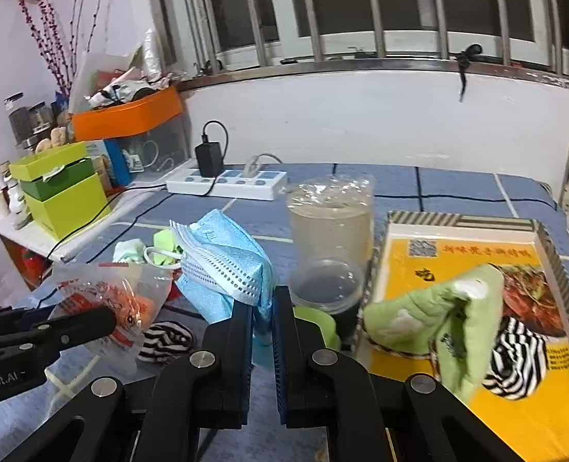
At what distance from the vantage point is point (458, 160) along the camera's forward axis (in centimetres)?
61.5

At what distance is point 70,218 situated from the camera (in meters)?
0.548

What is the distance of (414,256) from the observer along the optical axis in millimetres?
374

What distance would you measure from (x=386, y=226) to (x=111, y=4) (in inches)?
38.82

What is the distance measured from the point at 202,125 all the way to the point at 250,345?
828 millimetres

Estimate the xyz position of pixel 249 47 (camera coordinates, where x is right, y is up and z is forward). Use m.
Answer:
(-0.090, 0.509, 0.770)

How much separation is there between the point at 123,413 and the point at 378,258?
317 mm

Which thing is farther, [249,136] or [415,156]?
[249,136]

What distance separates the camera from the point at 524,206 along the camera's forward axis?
0.417m

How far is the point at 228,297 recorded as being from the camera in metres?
0.128

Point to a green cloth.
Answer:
(451, 324)

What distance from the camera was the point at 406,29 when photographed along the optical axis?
22.95 inches

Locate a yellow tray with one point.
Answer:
[533, 407]

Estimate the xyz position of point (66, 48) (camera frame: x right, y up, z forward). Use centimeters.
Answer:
(-74.2, 63.0, 76.3)

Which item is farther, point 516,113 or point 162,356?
point 516,113

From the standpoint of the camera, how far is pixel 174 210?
0.578 m

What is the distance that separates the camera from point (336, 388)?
71mm

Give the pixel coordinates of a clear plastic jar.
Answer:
(330, 226)

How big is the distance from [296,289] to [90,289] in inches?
6.81

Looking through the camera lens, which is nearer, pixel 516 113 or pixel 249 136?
pixel 516 113
